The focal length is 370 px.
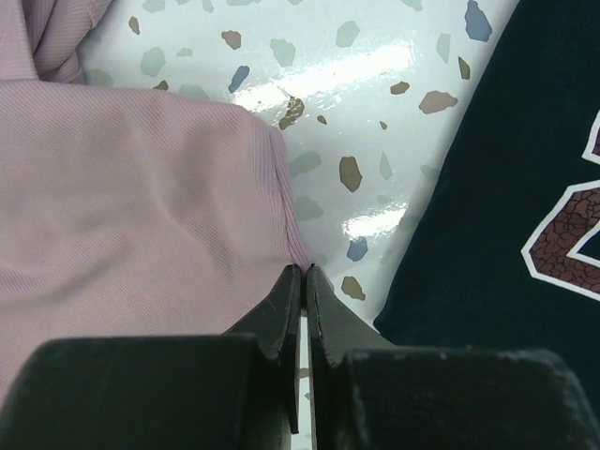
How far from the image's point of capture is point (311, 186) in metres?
0.21

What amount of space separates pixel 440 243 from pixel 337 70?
10.8cm

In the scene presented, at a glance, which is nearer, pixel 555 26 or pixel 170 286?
pixel 555 26

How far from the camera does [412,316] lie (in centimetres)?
20.6

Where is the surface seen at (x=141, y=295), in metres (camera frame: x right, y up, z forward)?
(-0.099, -0.039, 0.217)

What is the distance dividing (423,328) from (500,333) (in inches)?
1.70

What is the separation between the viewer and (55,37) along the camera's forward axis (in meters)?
0.19

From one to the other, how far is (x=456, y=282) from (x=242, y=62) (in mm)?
166

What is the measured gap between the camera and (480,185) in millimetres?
187

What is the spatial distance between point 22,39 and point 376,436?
0.23 metres

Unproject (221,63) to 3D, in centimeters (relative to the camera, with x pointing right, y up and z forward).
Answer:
(-4.6, 9.0, 19.7)

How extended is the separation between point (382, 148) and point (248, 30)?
9.5cm

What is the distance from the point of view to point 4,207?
0.19 metres

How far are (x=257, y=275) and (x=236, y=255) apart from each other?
16 millimetres

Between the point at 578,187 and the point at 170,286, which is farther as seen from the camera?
the point at 170,286

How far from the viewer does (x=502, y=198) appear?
18.5 cm

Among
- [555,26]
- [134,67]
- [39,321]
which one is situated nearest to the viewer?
[555,26]

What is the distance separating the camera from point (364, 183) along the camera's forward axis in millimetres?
214

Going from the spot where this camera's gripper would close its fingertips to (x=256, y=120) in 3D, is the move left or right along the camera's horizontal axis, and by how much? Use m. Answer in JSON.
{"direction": "left", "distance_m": 0.023}

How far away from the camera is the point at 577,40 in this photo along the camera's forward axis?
0.553 feet

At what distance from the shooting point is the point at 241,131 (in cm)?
17.7

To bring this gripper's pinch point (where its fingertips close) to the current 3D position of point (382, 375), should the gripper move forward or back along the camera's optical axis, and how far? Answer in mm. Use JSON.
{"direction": "back", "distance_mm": 118}

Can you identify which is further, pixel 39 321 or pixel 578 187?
pixel 39 321

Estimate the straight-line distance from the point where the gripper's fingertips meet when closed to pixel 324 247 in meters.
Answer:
0.07

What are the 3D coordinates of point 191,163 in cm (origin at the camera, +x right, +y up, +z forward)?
(-6.0, 3.5, 19.0)

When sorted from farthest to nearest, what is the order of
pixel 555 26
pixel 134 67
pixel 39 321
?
pixel 39 321, pixel 134 67, pixel 555 26

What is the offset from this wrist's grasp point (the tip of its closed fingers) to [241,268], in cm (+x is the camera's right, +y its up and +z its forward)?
(-3.6, -0.3, 5.8)
